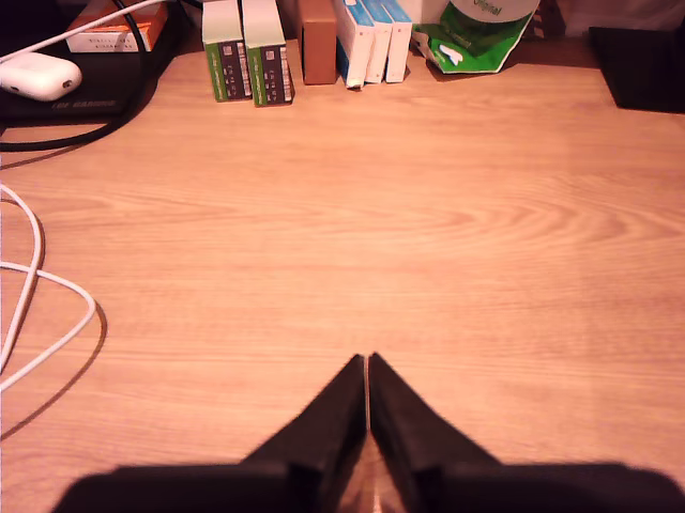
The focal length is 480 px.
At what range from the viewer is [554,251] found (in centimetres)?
28.6

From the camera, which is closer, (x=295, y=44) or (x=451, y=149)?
(x=451, y=149)

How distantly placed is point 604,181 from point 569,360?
164 millimetres

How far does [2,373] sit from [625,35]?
0.60m

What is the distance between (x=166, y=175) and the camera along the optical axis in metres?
0.35

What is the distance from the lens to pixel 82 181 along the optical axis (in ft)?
1.12

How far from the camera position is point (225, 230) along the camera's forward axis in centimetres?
30.2

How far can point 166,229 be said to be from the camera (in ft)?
1.00

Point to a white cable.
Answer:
(33, 270)

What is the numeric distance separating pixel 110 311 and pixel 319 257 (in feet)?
0.38

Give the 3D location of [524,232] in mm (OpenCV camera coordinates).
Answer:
(105, -21, 299)

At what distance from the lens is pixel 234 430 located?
207 mm

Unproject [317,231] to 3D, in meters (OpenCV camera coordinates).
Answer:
(-0.023, -0.022, 0.301)

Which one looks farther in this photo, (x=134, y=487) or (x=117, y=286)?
(x=117, y=286)

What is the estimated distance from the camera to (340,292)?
264 millimetres

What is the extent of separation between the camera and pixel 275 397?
218mm

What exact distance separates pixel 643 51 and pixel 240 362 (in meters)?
0.49

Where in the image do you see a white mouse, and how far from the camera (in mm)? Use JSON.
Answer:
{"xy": [37, 75], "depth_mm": 372}

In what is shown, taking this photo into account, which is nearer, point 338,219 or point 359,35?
point 338,219
